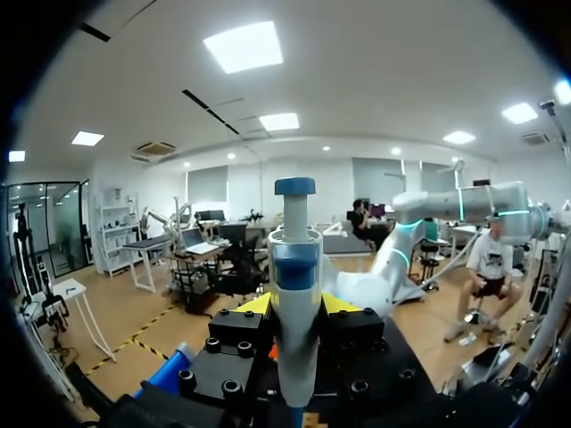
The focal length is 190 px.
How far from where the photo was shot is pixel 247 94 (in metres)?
1.891

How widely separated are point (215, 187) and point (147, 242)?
3.102 meters

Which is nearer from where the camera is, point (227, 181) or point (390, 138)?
point (390, 138)

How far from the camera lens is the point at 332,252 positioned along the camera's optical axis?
1817mm

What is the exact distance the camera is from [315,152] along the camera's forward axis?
4.653 meters

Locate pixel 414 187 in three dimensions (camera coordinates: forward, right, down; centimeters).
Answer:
(505.1, 376.2, -110.7)

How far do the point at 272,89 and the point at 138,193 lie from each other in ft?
13.983

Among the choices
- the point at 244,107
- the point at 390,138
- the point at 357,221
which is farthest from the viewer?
the point at 357,221

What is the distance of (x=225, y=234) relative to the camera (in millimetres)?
4092

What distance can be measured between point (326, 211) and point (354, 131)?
2.452m

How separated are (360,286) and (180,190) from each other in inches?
253.22

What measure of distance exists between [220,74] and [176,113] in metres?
1.065

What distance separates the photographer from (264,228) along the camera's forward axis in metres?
4.124

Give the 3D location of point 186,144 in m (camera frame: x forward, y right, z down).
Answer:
(3.329, -2.325, -1.670)

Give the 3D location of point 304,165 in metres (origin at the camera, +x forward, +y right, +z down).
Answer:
(5.150, 0.278, -1.611)

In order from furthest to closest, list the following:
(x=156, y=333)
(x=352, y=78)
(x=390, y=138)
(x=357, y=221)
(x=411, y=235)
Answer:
(x=357, y=221), (x=390, y=138), (x=352, y=78), (x=156, y=333), (x=411, y=235)

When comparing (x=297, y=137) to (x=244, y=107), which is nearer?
(x=244, y=107)

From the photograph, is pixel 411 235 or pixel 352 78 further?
pixel 352 78

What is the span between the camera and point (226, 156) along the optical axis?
14.138 ft

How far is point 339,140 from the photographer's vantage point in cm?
364.9

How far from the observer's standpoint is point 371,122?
2823mm

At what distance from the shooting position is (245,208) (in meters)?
5.285

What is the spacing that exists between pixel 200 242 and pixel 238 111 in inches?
75.85
